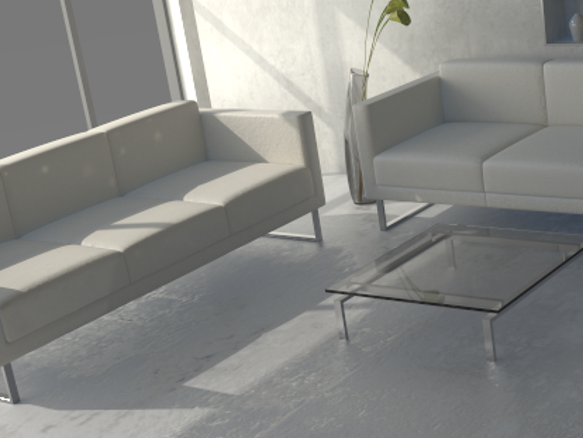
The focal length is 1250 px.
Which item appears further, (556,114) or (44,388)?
(556,114)

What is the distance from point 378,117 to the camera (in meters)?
5.64

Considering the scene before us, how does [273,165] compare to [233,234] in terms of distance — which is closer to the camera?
[233,234]

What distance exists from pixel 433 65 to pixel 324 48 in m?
0.68

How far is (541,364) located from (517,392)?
0.22m

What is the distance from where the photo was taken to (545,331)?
14.2 feet

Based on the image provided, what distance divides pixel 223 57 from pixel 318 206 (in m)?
1.76

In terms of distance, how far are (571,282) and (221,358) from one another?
137cm

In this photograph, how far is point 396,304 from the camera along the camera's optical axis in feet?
15.8

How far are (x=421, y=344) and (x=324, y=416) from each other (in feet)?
1.92

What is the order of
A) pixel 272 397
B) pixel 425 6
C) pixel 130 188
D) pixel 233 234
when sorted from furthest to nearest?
pixel 425 6, pixel 130 188, pixel 233 234, pixel 272 397

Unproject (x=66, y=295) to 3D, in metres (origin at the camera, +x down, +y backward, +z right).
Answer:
(0.27, -4.60, -0.79)

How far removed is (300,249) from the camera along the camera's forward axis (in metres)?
5.67

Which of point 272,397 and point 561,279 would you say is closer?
point 272,397

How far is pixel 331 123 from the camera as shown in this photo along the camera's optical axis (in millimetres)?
6821

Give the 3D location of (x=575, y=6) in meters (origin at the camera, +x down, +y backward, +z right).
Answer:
(-1.02, -5.91, 1.35)

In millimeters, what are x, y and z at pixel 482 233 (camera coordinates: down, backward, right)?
(54, -4895, 752)

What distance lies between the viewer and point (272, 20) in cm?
685

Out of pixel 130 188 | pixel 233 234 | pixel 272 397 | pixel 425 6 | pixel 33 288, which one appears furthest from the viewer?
pixel 425 6

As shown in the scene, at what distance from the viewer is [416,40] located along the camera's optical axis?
248 inches

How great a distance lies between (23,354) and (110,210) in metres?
0.99

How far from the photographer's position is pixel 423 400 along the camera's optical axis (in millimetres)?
3971

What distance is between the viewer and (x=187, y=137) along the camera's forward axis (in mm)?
5884
